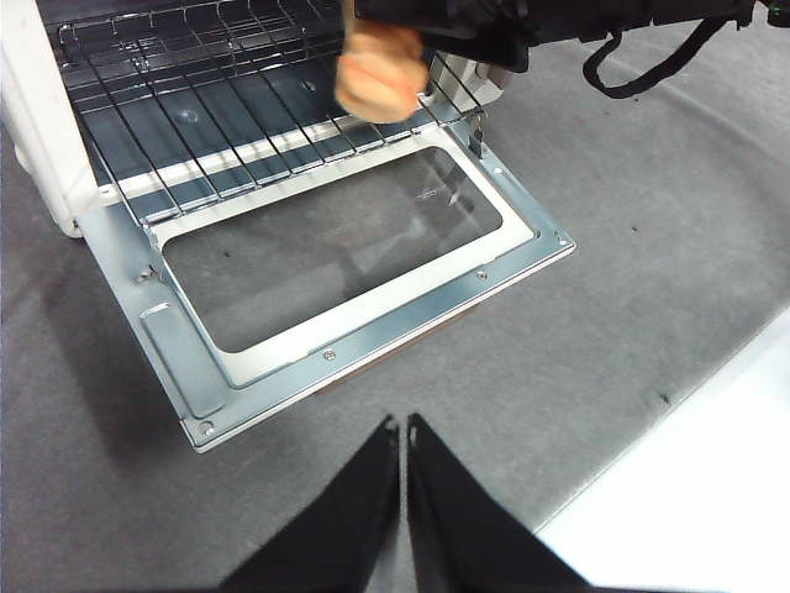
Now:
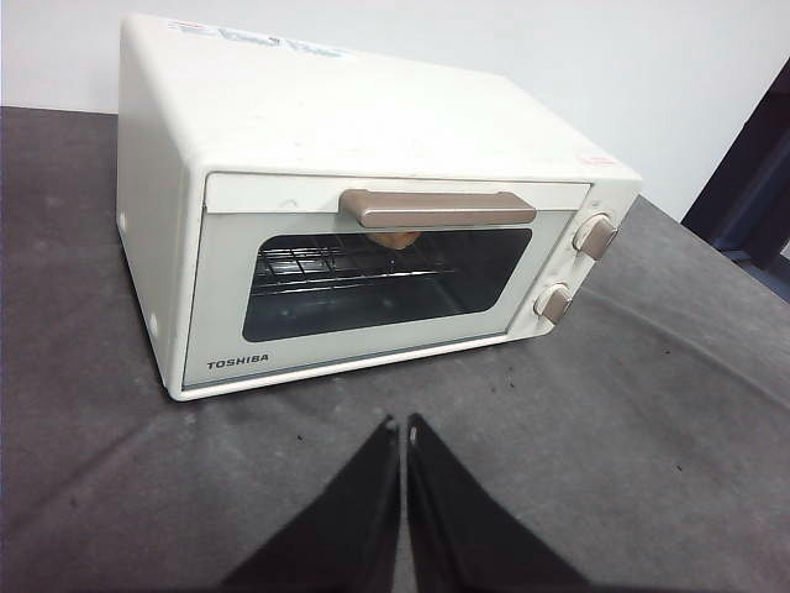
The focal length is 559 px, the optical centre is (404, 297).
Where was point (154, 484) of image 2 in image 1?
[77, 325]
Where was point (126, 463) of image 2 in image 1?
[42, 308]
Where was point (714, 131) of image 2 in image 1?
out of view
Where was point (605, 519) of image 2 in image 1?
[551, 291]
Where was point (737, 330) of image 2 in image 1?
[718, 62]
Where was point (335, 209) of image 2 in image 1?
out of view
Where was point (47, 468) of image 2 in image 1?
out of view
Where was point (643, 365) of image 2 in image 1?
[607, 119]
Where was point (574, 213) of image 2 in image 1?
out of view
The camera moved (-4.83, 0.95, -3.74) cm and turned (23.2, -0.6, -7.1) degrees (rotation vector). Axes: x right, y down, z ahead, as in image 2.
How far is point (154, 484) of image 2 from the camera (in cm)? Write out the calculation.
In image 1: (77, 325)
Lens distortion: small
With the camera's turn undone = (77, 325) rotated by (-23.2, 0.6, 7.1) degrees = (39, 522)
Parallax in x = 39 − 154 = -115 px
Pixels from centre = 39 − 404 = -365 px
Depth = (focal length × move right − pixels from centre × move ahead) ÷ parallax = (559 × (-4.83) − (-365) × (-3.74)) ÷ (-115) = (-2699.97 − 1365.1) ÷ (-115) = -4065.07 ÷ (-115) = 35.3 cm
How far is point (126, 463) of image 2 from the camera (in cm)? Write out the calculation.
In image 1: (42, 308)
Lens distortion: small
With the camera's turn undone = (42, 308) rotated by (-23.2, 0.6, 7.1) degrees = (9, 497)
Parallax in x = 9 − 126 = -117 px
Pixels from centre = 9 − 404 = -395 px
Depth = (focal length × move right − pixels from centre × move ahead) ÷ parallax = (559 × (-4.83) − (-395) × (-3.74)) ÷ (-117) = (-2699.97 − 1477.3) ÷ (-117) = -4177.27 ÷ (-117) = 35.7 cm
